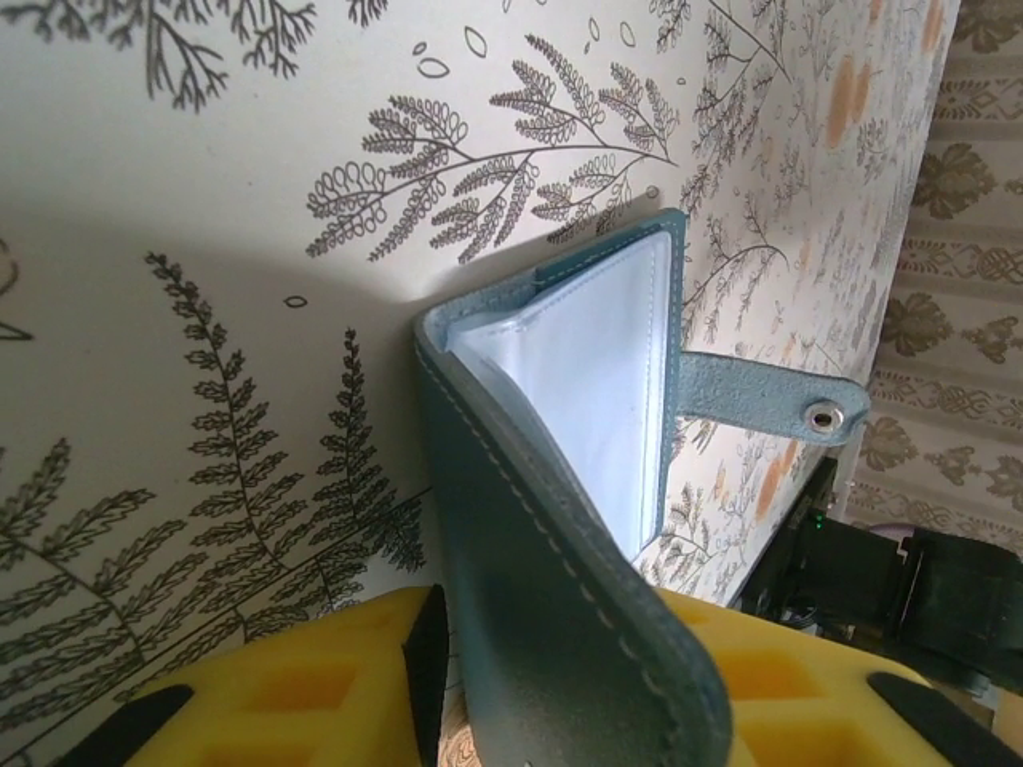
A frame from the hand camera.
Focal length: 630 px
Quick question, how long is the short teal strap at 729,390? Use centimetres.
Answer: 4.8 centimetres
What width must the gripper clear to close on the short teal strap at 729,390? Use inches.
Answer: 0.7 inches
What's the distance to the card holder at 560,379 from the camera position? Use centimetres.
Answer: 12.6 centimetres
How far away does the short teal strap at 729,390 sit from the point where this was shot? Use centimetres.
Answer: 17.2 centimetres
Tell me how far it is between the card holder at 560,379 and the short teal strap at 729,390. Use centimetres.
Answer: 6.8 centimetres
